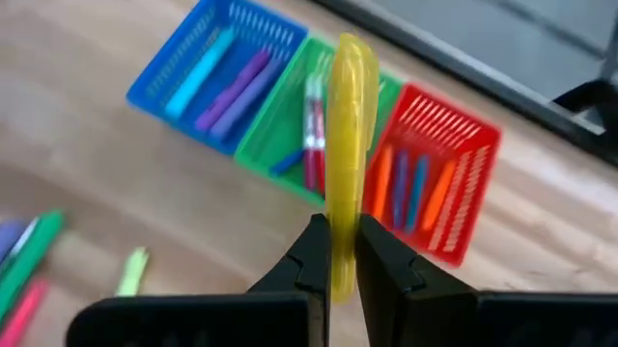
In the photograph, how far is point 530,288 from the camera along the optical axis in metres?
0.341

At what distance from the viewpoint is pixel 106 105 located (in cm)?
33.2

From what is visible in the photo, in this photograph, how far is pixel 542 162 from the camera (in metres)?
0.384

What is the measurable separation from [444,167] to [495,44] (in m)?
1.452

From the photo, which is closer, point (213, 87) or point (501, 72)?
point (213, 87)

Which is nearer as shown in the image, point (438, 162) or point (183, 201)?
point (183, 201)

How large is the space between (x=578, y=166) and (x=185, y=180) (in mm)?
468

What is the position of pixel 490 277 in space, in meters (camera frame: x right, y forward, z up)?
(0.189, 0.338, -0.111)

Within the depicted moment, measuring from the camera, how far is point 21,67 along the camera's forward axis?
0.330 meters

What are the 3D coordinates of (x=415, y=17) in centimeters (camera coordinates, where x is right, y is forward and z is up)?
(46.6, 145.5, 73.5)

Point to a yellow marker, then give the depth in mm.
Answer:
(345, 145), 92 mm

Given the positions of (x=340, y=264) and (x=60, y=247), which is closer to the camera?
(x=340, y=264)

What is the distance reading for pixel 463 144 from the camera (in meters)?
0.349

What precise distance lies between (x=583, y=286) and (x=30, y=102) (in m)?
0.629

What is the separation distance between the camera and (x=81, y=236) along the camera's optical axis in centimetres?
29.7

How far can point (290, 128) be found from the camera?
34.5 cm

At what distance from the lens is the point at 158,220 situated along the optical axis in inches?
12.19

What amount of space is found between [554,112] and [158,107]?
459 millimetres
